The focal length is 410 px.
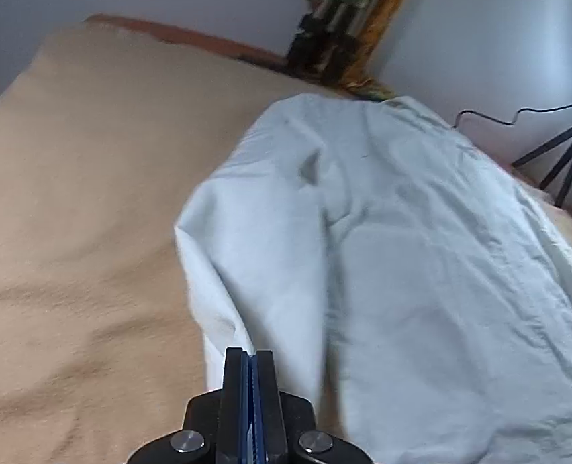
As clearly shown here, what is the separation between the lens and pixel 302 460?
2.68 inches

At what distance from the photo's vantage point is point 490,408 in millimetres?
202

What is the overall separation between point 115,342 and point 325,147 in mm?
222

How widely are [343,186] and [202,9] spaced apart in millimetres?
324

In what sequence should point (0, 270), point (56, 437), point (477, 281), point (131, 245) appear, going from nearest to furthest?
1. point (56, 437)
2. point (0, 270)
3. point (131, 245)
4. point (477, 281)

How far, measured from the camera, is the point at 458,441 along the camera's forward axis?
0.176 meters

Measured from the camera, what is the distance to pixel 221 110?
1.049 ft

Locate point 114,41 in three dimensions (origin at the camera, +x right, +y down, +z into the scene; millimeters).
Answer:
(-162, -190, 344)

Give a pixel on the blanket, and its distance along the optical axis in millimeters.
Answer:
[0, 290], 143 millimeters

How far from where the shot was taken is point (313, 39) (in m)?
0.449

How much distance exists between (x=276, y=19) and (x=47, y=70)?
0.302m

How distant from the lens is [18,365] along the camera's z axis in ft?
0.416

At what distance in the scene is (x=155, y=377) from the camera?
0.152m

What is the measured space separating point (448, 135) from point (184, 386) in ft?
1.553

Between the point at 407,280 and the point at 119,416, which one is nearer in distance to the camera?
the point at 119,416

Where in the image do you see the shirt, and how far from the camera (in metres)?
(438, 290), 0.255 metres

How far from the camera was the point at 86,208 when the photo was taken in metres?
0.194

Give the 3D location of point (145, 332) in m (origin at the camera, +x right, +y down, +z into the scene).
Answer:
(-0.060, 0.043, 0.164)

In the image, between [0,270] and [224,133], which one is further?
[224,133]
